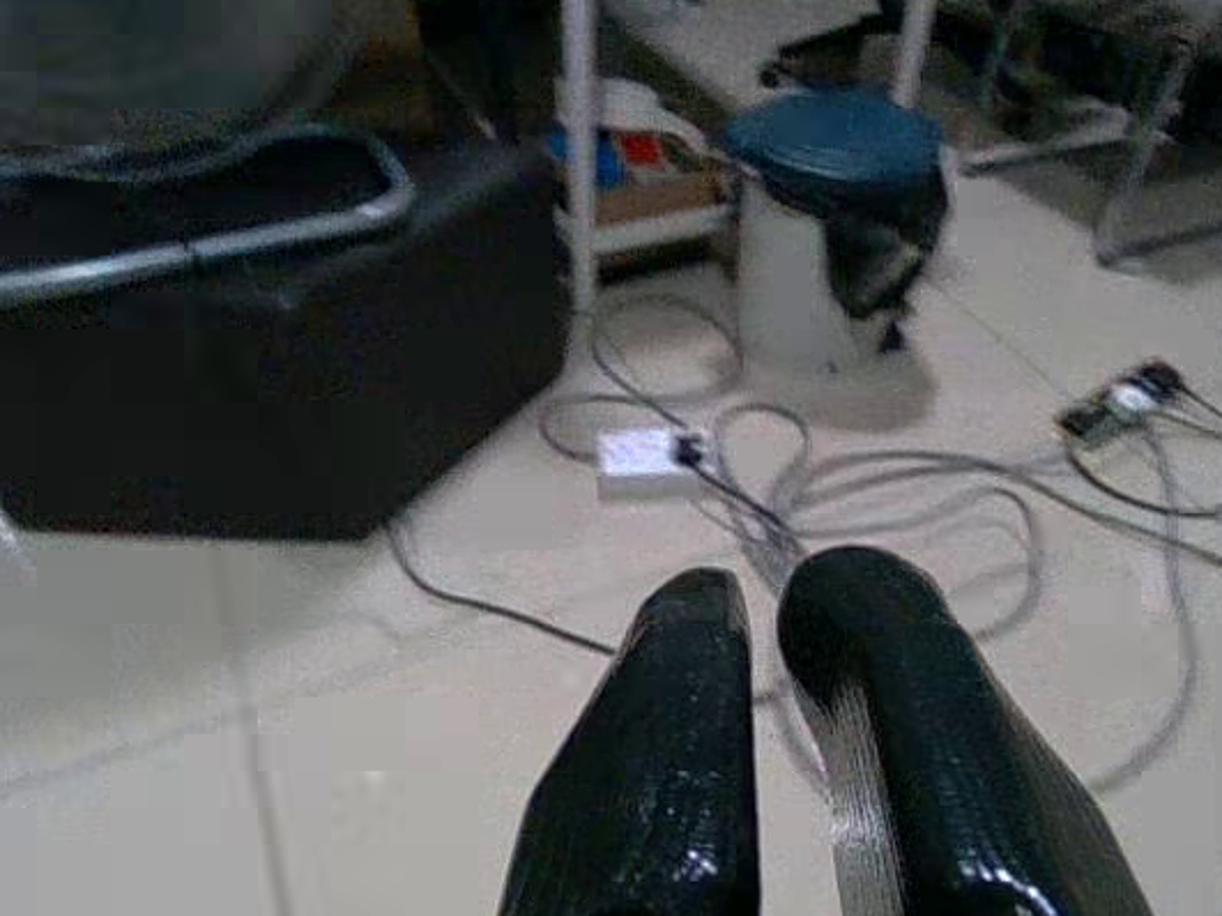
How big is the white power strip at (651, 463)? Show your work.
True size ≈ 13.0 cm
Edges: (599, 465), (710, 462)
Size in the image = √((710 - 599)² + (465 - 462)²) = 111 px
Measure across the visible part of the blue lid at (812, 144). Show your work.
True size ≈ 25.5 cm
Edges: (726, 144), (940, 144)
Size in the image = 940 - 726 = 214 px
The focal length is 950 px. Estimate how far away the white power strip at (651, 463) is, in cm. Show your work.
Distance from the camera = focal length · true size / size in the image = 950 · 13.0 / 111 = 111.3 cm
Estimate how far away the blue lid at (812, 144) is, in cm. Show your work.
Distance from the camera = focal length · true size / size in the image = 950 · 25.5 / 214 = 113.2 cm
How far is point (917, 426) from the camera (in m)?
1.256
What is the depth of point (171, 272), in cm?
82.9
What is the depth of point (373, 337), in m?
0.924
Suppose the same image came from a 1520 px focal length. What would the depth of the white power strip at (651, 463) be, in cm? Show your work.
Distance from the camera = focal length · true size / size in the image = 1520 · 13.0 / 111 = 178.0 cm
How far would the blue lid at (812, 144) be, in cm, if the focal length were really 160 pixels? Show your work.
Distance from the camera = focal length · true size / size in the image = 160 · 25.5 / 214 = 19.1 cm
